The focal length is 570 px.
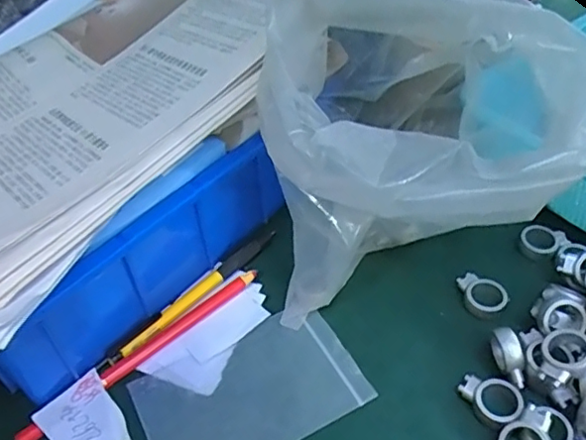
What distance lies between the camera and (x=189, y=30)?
1.235 ft

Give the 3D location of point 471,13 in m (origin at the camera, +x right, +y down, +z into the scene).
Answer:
(0.094, -0.108, 0.296)

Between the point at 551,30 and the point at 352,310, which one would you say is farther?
the point at 352,310

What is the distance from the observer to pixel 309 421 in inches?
12.54

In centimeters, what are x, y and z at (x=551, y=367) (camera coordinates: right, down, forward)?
(13.7, 7.8, 30.2)

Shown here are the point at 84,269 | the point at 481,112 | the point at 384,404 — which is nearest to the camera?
the point at 84,269

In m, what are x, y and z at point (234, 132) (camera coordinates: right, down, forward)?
(-0.036, -0.053, 0.346)

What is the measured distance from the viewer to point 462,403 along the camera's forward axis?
320mm

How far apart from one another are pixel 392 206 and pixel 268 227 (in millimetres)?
166

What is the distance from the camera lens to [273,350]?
0.352 metres

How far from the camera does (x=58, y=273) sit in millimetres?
274

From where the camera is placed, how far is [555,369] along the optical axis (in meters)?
0.301

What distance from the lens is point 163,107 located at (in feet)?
1.066

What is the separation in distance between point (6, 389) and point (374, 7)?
30.7 cm

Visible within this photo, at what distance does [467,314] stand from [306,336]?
102 millimetres

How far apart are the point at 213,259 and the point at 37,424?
0.143 metres

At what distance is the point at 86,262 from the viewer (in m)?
0.288

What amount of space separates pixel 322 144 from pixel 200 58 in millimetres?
140

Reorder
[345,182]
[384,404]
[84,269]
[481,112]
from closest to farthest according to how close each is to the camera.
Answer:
[345,182], [84,269], [384,404], [481,112]

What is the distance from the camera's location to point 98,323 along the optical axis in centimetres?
36.1

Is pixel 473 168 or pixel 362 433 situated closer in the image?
pixel 473 168

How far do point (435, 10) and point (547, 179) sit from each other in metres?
0.110

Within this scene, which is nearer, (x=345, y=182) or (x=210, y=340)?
(x=345, y=182)
